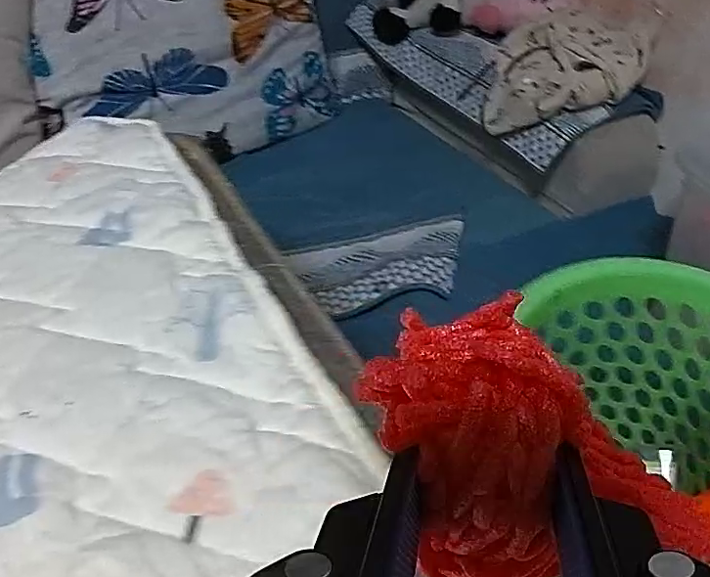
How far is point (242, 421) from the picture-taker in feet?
0.870

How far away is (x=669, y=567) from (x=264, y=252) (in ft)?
1.097

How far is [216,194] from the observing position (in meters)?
0.428

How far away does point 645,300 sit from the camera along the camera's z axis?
1.129 ft

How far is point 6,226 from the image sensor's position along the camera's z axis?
1.274ft

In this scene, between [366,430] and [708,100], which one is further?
[708,100]

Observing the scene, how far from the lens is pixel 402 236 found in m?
0.881

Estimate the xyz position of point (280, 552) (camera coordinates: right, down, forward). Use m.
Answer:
(-0.032, 0.100, 0.216)

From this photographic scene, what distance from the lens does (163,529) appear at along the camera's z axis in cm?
22.3

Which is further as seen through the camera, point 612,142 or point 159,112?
point 159,112

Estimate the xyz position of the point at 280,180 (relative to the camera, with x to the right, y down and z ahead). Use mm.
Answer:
(-134, -186, 1039)

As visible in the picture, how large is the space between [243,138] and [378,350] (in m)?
0.570

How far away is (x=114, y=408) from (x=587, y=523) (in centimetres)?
24.2

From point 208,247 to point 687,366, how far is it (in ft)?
1.066

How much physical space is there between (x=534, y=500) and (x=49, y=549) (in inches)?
8.15

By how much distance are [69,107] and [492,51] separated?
0.756m

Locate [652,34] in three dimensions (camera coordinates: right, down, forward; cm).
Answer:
(49.1, -44.7, 87.9)

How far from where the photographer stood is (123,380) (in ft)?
0.929

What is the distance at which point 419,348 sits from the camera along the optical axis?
11.6 cm

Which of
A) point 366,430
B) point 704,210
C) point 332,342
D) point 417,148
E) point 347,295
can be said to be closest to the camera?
point 366,430

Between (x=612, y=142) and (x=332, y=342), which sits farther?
(x=612, y=142)

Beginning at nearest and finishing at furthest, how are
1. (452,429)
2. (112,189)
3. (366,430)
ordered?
1. (452,429)
2. (366,430)
3. (112,189)

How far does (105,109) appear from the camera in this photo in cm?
95.7
